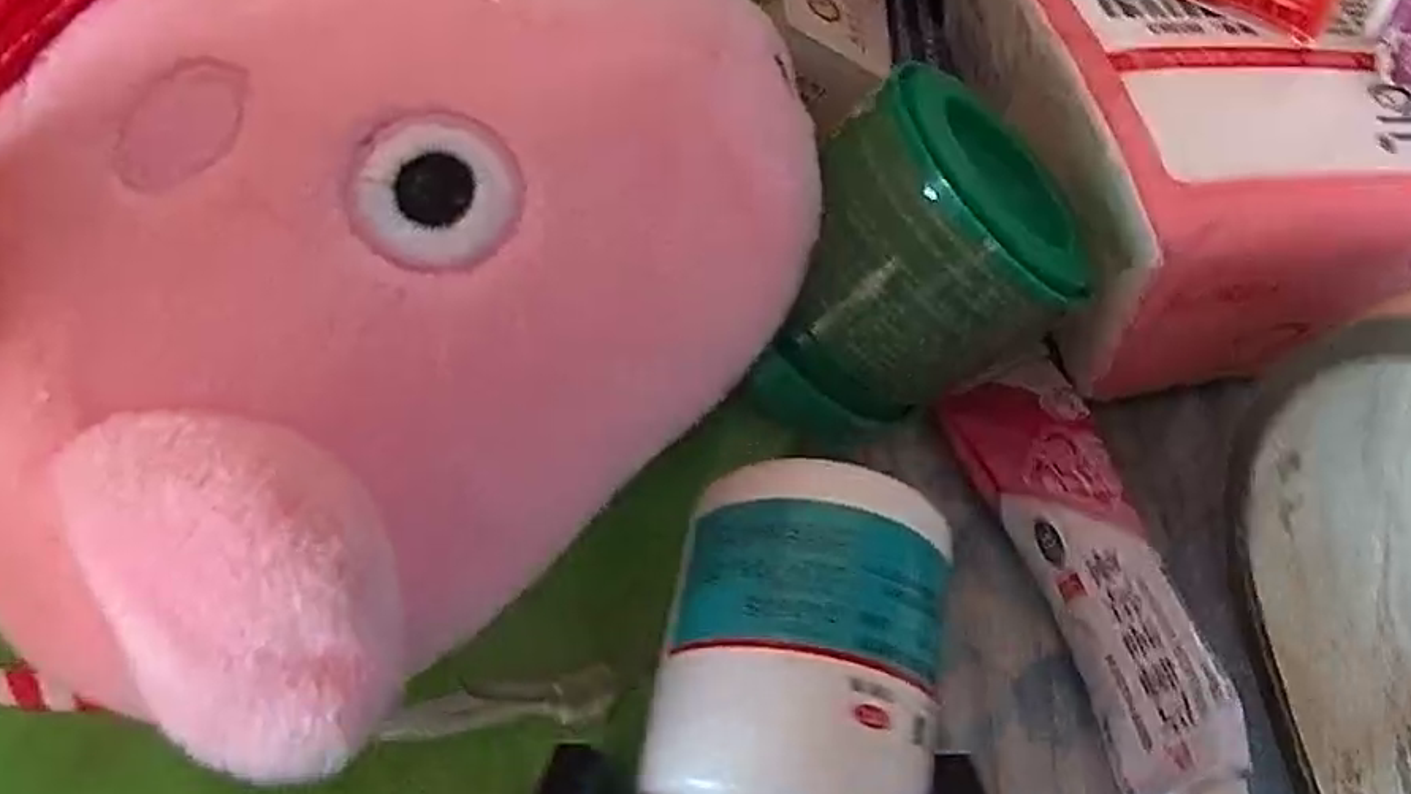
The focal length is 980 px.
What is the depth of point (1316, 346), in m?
0.101
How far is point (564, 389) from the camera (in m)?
0.087
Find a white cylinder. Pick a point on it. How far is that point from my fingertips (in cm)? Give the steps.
Where the fingertips would meet: at (750, 783), depth ≈ 13.1 cm
White cylinder: at (786, 761), depth ≈ 10.0 cm
Ahead = object depth − fingertip depth = 10.0 − 13.1 = -3.1 cm
Right of the fingertips ≈ 0.4 cm
Down from the fingertips ≈ -1.0 cm
Total distance = √(ahead² + right² + down²) = √((-3.1)² + 0.4² + (-1.0)²) = 3.3 cm
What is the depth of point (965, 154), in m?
0.109
